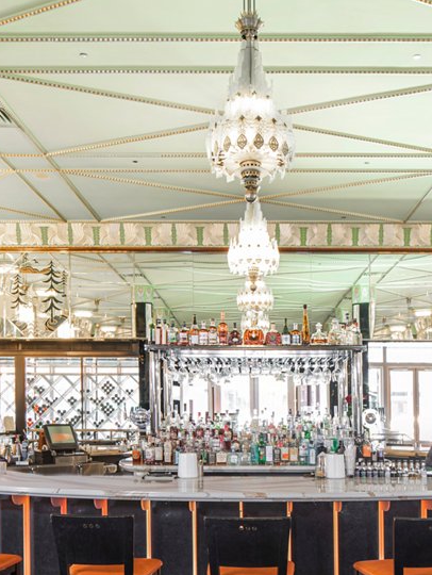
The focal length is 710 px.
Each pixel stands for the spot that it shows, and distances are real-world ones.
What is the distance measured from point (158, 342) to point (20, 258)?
4.56 m

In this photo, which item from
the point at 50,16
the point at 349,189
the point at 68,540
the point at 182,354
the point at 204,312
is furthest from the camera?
the point at 204,312

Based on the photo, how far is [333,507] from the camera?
4489mm

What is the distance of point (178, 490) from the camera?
447 cm

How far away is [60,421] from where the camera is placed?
11.5 metres

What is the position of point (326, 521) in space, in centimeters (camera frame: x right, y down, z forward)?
(73, 155, 451)

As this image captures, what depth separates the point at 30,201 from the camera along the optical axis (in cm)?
1092

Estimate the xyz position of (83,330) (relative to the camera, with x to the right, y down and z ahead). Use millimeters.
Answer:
(-2208, 779, 12087)

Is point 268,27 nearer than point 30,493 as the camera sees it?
No

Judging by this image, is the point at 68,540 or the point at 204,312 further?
the point at 204,312

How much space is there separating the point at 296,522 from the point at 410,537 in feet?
3.61

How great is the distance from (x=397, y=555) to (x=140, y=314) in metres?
9.10

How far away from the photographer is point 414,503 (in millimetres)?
4504

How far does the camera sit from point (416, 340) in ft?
41.3

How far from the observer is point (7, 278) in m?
12.1

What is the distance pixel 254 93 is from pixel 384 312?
881 centimetres

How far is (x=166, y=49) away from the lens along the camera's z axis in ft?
22.2

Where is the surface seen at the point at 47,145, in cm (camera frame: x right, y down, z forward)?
(-198, -159, 898)

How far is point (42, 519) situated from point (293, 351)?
4.20 meters

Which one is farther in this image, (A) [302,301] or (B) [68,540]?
(A) [302,301]

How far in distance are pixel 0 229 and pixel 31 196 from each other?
138 centimetres

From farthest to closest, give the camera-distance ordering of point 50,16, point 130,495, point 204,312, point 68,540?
1. point 204,312
2. point 50,16
3. point 130,495
4. point 68,540

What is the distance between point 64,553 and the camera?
370 centimetres
